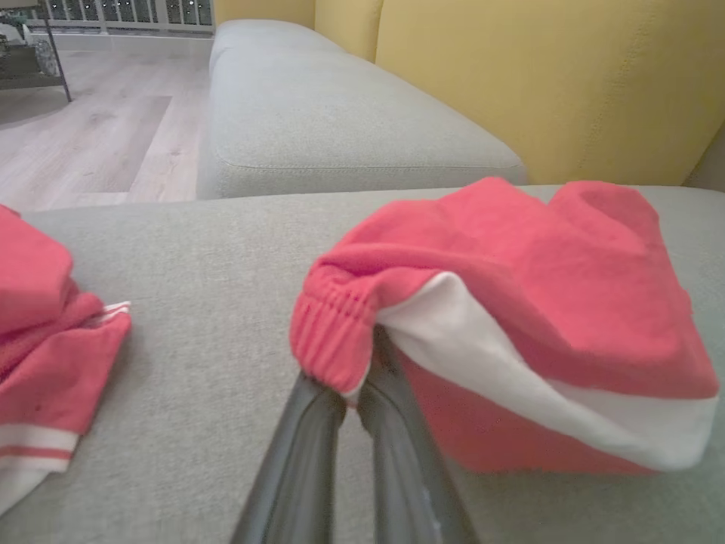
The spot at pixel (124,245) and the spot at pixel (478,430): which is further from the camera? spot at pixel (124,245)
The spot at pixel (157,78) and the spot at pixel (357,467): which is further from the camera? spot at pixel (157,78)
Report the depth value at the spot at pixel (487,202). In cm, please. 15
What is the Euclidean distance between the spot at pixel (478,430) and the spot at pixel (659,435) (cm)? 7
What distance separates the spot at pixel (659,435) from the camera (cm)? 13
